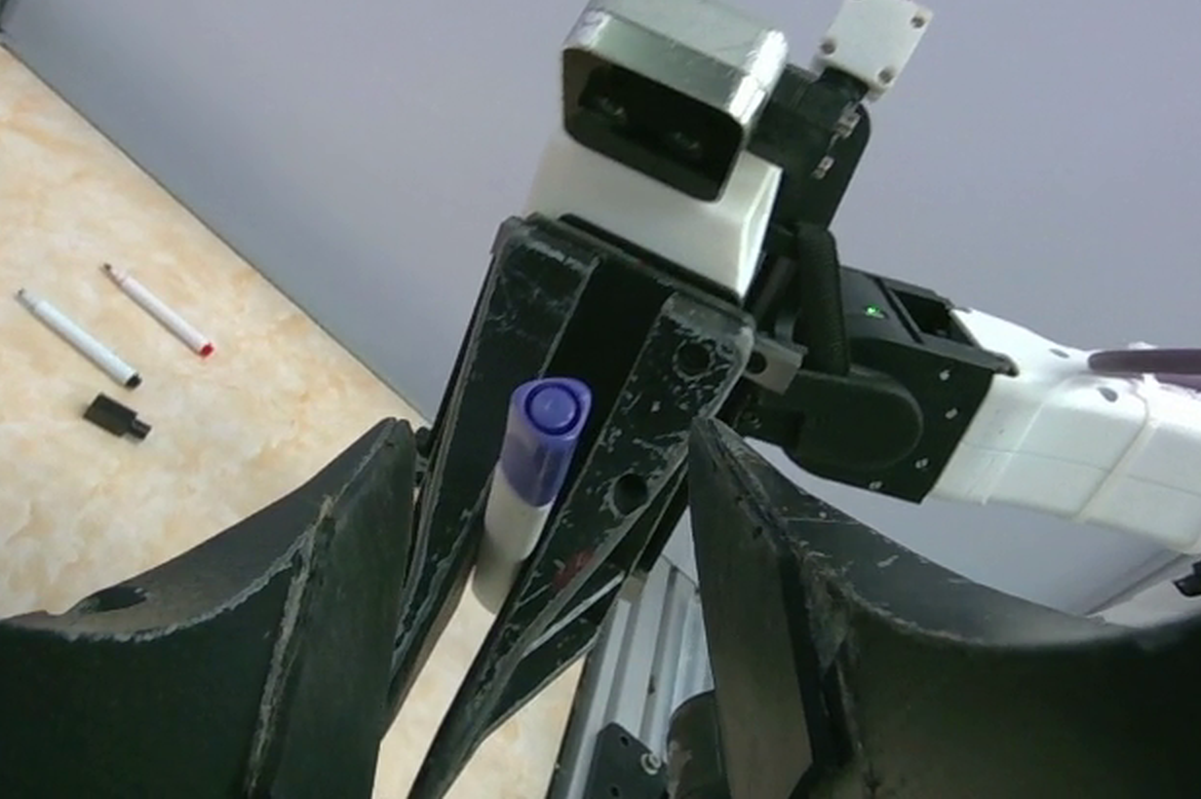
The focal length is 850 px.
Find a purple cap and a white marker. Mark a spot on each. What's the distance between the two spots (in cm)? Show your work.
Purple cap: at (550, 404), depth ≈ 14.6 cm
White marker: at (63, 326), depth ≈ 48.4 cm
Offset across the image ≈ 28.2 cm
Depth offset = 48.4 - 14.6 = 33.8 cm
Distance = √(offset across the image² + depth offset²) = √(28.2² + 33.8²) = 44.0 cm
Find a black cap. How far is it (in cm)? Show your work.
Pixel: (108, 414)
Edge pixels: (90, 404), (145, 434)
Apparent span = √((145 - 90)² + (434 - 404)²) = 63 px
Actual span ≈ 3.2 cm
Distance = focal length · actual span / apparent span = 850 · 3.2 / 63 = 43.2 cm
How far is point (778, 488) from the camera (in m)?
0.108
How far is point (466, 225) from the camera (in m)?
0.691
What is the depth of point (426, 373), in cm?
74.0
